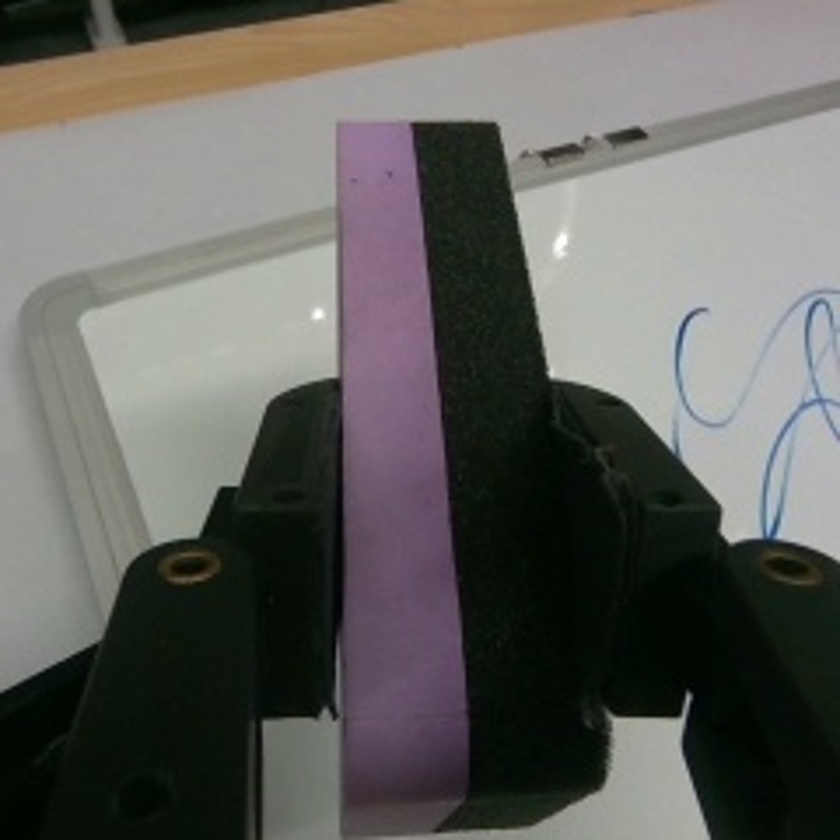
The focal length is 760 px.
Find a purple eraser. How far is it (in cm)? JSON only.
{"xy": [404, 736], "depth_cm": 8.1}
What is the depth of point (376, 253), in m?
0.123
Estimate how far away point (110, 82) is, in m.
0.381
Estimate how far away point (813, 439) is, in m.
0.234
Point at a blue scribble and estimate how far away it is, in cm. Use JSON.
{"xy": [827, 320], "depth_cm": 26.6}
